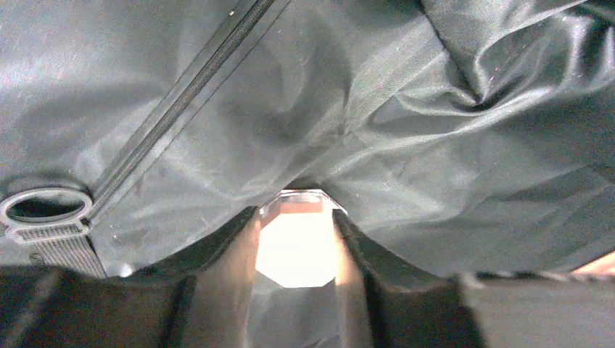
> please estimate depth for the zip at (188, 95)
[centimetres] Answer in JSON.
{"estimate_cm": 14.8}
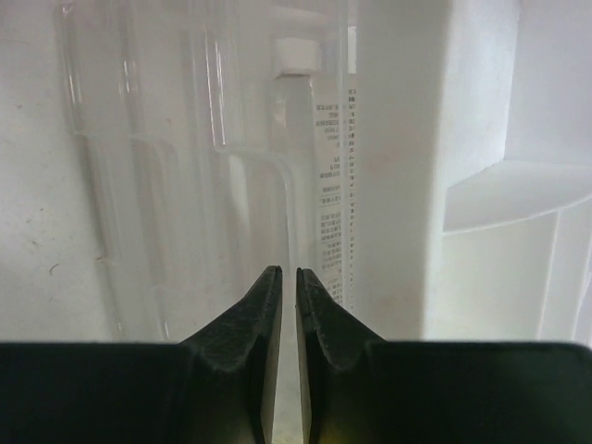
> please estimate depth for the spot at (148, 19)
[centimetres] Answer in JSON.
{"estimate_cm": 24.2}
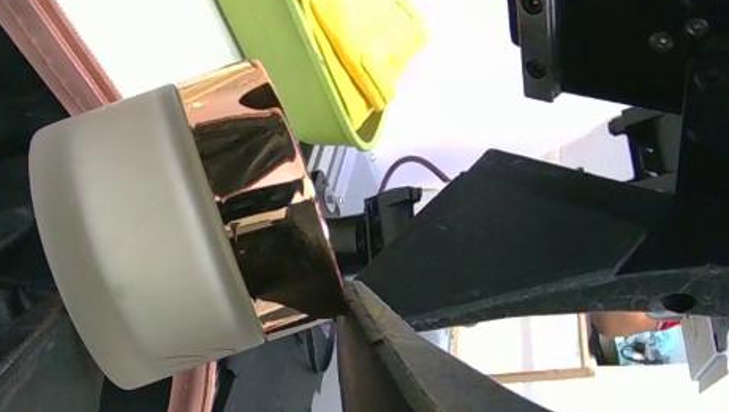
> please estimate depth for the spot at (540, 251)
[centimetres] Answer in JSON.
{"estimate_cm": 18.1}
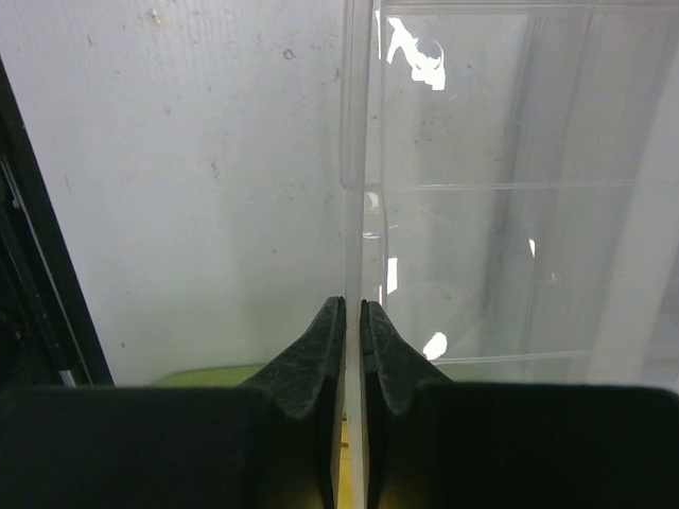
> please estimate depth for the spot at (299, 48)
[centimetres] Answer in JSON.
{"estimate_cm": 28.5}
